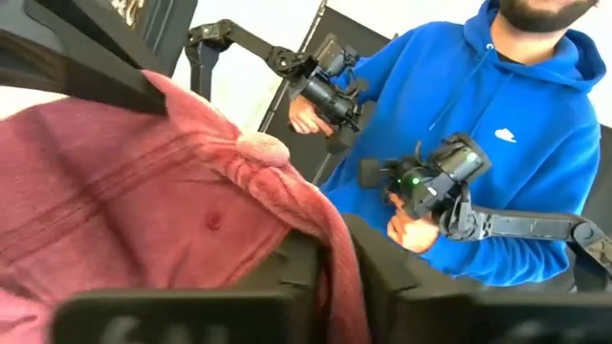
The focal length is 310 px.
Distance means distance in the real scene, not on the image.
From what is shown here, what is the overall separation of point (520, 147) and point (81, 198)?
64.9 cm

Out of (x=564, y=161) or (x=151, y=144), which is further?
(x=564, y=161)

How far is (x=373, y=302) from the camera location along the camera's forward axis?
0.248ft

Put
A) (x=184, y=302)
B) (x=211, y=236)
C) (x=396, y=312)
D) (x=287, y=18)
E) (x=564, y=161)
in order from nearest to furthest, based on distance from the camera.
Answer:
(x=184, y=302), (x=396, y=312), (x=211, y=236), (x=564, y=161), (x=287, y=18)

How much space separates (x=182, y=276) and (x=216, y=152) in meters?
0.057

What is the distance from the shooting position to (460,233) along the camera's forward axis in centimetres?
48.8

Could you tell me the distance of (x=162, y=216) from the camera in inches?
5.40

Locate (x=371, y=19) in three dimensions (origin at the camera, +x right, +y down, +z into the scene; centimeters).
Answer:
(41.5, -102.1, 202.4)

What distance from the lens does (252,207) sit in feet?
0.388

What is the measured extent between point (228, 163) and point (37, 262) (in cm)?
10.1

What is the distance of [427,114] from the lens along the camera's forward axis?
1.993 feet

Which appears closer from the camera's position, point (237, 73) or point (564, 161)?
point (564, 161)

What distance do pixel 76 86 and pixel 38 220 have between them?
66mm

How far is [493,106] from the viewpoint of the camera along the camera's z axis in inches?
22.39

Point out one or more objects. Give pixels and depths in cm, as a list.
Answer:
- blue hoodie [459,105]: 58.6 cm

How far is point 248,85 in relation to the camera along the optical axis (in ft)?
7.686

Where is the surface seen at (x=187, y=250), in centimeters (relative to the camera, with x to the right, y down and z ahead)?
(-5.2, 3.3, 13.3)

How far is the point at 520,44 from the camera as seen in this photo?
55.5cm
